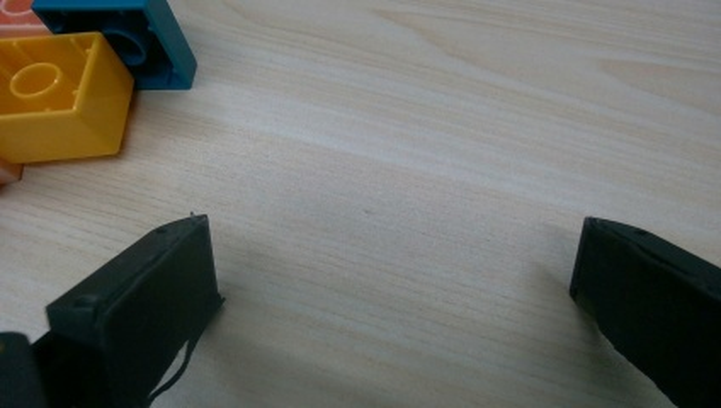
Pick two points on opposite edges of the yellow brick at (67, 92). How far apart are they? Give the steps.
Actual span ≈ 3.6 cm
Opposite edges: (67, 34), (67, 158)
Apparent span = 158 − 34 = 124 px
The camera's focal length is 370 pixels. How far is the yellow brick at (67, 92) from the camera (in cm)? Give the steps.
Distance = focal length × actual span / apparent span = 370 × 3.6 / 124 = 10.7 cm
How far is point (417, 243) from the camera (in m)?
0.102
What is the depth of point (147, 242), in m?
0.069
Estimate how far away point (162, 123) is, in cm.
12.2
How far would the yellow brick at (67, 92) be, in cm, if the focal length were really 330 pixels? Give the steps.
Distance = focal length × actual span / apparent span = 330 × 3.6 / 124 = 9.6 cm
